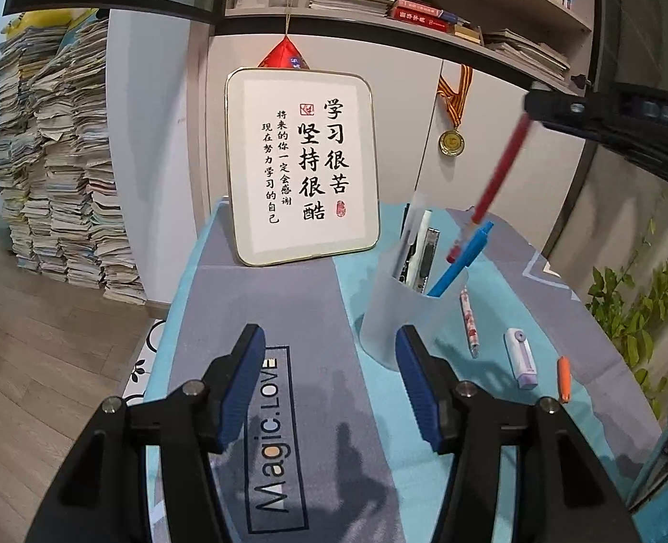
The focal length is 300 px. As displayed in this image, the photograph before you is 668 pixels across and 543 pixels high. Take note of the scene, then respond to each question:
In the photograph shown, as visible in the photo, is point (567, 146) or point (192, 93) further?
point (567, 146)

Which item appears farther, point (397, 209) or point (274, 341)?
point (397, 209)

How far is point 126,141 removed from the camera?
0.510 m

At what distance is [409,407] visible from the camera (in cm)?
22.3

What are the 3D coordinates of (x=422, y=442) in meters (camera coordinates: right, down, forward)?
(0.069, 0.135, 0.197)

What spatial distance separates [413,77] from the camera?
1.723 ft

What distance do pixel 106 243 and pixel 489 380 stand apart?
3.546ft

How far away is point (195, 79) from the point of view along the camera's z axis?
1.574 feet

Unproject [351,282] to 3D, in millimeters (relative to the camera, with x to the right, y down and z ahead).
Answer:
(20, 12, 342)

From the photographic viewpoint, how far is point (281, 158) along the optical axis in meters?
0.321

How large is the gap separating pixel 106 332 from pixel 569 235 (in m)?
1.629

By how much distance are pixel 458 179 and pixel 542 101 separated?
62.9 centimetres

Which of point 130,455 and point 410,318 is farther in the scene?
point 410,318

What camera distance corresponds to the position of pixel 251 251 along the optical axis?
33.2 centimetres

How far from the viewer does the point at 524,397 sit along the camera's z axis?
23.0cm

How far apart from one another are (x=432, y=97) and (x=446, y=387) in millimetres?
665

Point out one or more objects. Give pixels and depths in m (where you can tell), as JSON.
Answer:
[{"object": "blue pen", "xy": [460, 260], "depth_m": 0.222}, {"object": "frosted white pen cup", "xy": [395, 318], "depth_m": 0.219}, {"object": "patterned pen", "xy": [469, 323], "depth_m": 0.299}, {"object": "framed calligraphy board", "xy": [304, 165], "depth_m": 0.334}, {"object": "plant", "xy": [635, 313]}, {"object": "red pen", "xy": [501, 174], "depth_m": 0.154}]

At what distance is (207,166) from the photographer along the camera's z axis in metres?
0.630
